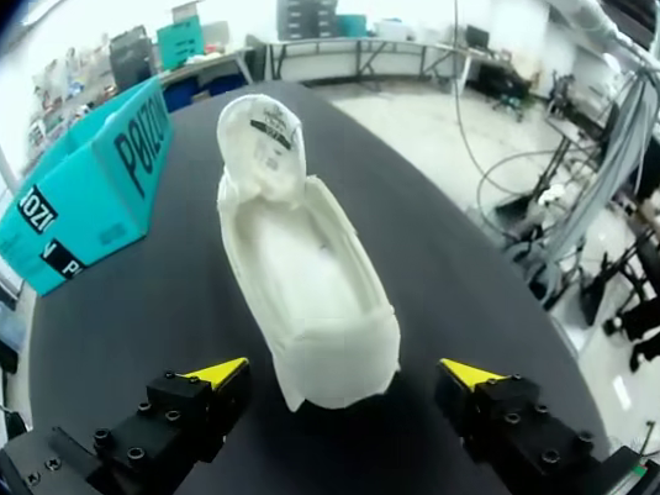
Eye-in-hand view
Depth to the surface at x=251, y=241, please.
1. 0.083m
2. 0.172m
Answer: 2.
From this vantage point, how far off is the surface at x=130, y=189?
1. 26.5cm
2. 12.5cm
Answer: 1.
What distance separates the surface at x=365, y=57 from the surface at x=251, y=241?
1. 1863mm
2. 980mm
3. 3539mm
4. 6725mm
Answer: 3.
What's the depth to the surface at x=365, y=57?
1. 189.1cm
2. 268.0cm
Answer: 2.
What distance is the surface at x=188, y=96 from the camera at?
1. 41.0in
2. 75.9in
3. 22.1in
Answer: 2.
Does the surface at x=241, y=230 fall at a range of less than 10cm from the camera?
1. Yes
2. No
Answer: 2.
